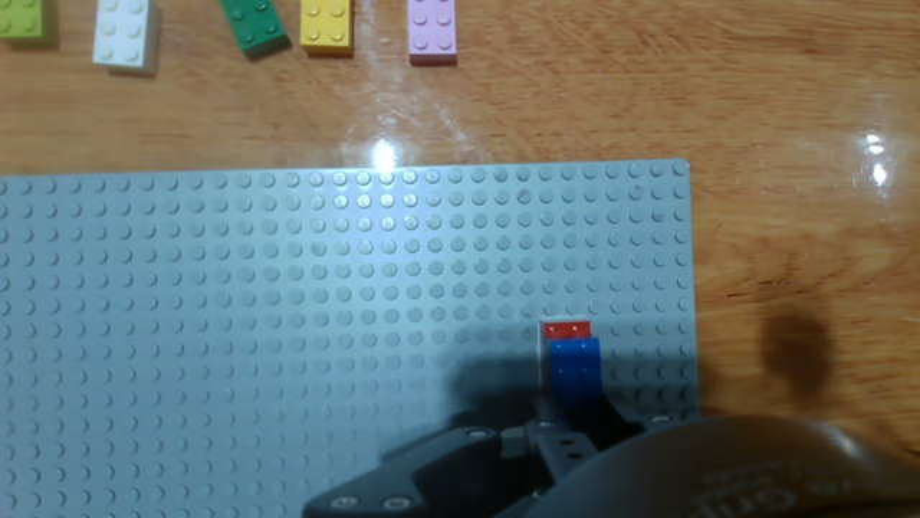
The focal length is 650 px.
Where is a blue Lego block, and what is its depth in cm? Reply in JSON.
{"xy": [577, 383], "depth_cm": 19.3}
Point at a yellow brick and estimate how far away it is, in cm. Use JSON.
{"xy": [327, 35], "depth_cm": 21.8}
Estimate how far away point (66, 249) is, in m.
0.219
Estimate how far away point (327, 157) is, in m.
0.227
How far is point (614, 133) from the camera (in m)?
0.234
